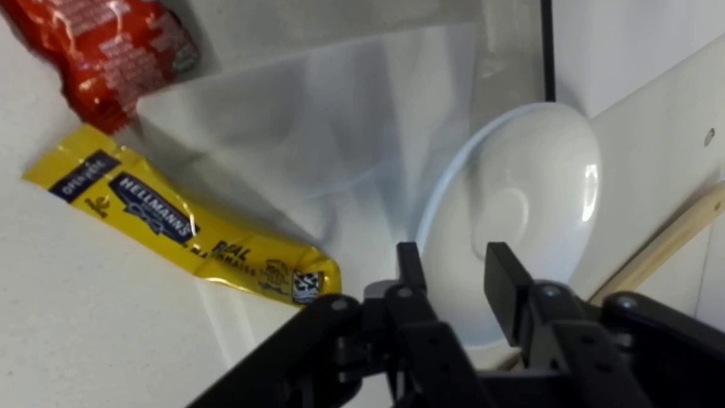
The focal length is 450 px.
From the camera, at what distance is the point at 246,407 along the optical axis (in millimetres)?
85

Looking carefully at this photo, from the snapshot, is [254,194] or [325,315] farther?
[254,194]

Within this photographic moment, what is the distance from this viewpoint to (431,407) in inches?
2.98

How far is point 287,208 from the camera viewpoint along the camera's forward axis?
0.513 feet

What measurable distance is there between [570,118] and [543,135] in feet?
0.05

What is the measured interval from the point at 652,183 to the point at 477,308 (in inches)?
6.65

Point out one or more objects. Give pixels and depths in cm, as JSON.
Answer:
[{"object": "thin napkin", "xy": [323, 112], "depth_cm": 15.1}]

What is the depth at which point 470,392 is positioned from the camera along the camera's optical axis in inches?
3.10

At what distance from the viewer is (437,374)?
86 millimetres

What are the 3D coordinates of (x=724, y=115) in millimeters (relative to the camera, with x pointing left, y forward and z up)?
(-261, 319, 64)

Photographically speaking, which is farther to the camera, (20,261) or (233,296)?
(233,296)

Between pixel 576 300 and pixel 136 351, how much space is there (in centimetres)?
13.6

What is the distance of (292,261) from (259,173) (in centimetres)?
3.5

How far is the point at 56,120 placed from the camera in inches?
4.53

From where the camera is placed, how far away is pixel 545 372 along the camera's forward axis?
9.6cm

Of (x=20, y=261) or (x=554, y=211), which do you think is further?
(x=554, y=211)

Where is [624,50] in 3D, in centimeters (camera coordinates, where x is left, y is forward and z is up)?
(-13.2, 22.4, 7.7)

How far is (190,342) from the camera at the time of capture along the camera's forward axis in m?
0.16
